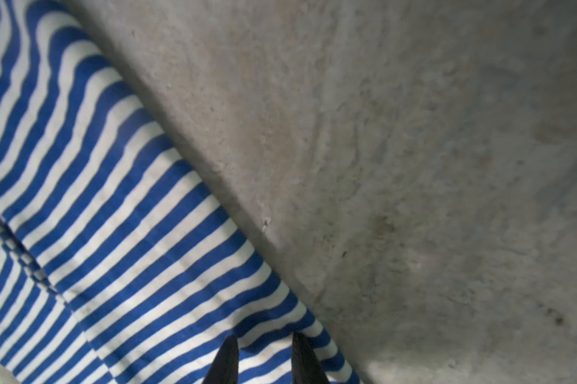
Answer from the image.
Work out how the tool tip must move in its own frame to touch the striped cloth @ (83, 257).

7.4 centimeters to the left, 2.6 centimeters up, 2.1 centimeters forward

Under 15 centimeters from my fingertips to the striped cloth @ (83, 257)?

yep

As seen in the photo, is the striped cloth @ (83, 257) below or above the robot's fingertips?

above

